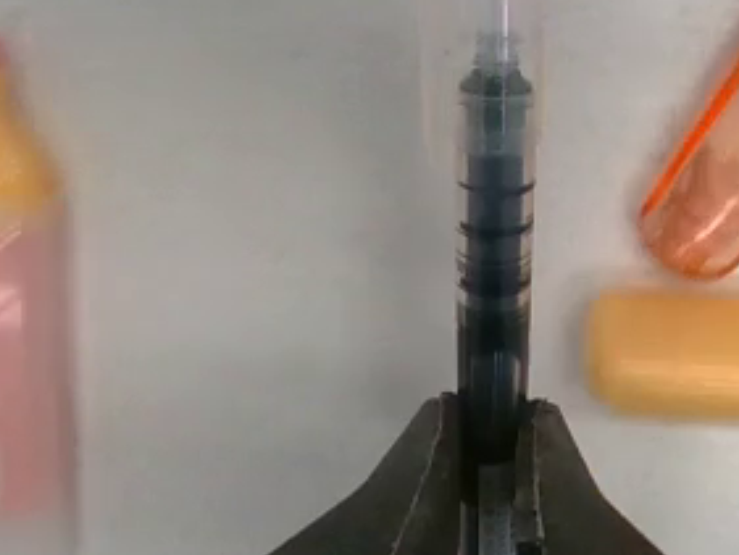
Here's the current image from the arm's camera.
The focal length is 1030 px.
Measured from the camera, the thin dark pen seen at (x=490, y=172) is 12.7 centimeters away.
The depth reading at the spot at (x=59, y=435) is 20.4 centimeters.
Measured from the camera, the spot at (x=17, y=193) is 18.8 centimeters away.
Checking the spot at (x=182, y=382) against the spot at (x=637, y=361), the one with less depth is the spot at (x=637, y=361).
